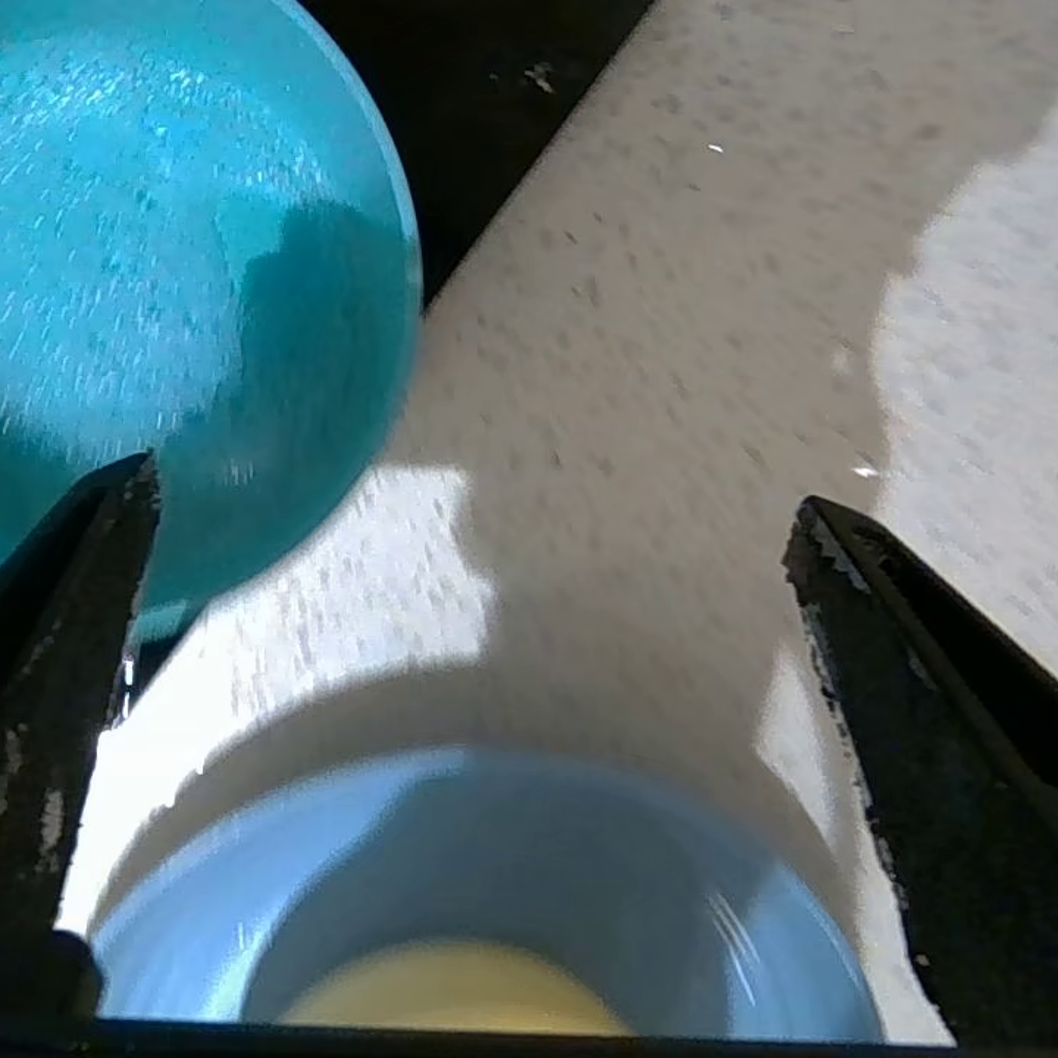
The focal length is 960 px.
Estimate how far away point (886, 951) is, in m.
0.241
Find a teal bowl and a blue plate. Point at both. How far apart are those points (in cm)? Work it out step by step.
Teal bowl: at (53, 262), depth ≈ 18.7 cm
Blue plate: at (537, 854), depth ≈ 22.4 cm
Difference across the image ≈ 16.2 cm
Depth difference = 22.4 - 18.7 = 3.7 cm
Total distance = √(difference across the image² + depth difference²) = √(16.2² + 3.7²) = 16.6 cm
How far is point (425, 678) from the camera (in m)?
0.215
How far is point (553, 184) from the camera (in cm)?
20.3
